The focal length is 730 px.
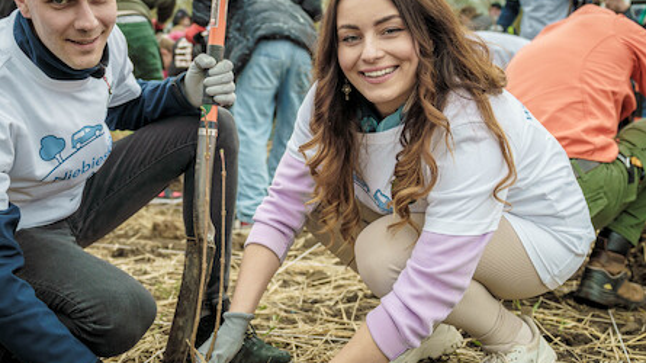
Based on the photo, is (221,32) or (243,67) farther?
(243,67)

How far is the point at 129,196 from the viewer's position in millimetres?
2022

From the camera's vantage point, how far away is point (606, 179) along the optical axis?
96.6 inches

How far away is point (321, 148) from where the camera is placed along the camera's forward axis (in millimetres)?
1778

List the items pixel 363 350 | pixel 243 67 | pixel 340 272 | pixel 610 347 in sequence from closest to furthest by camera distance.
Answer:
pixel 363 350, pixel 610 347, pixel 340 272, pixel 243 67

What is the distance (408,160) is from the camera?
5.29ft

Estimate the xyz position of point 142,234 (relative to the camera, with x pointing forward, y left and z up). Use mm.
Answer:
(3807, 950, -280)

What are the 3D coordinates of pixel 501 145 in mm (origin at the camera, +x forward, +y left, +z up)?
(1630, -386, 77)

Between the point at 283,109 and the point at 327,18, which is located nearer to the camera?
the point at 327,18

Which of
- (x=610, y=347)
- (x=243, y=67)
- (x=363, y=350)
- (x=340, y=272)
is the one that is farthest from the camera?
(x=243, y=67)

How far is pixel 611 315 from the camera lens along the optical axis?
2.73m

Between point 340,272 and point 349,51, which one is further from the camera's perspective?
point 340,272

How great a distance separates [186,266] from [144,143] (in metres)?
0.42

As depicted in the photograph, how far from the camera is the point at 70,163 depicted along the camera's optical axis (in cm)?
175

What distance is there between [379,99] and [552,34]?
1.20 m

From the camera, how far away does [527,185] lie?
1846mm

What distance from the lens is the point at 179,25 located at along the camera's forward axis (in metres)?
9.45

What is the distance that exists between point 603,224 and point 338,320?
97 cm

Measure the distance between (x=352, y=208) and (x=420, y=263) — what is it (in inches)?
13.8

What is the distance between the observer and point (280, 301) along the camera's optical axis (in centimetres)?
274

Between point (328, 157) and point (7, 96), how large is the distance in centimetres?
75

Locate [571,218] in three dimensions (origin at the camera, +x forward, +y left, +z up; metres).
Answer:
(1.92, -0.63, -0.09)

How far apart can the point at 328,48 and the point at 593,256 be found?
1.54m
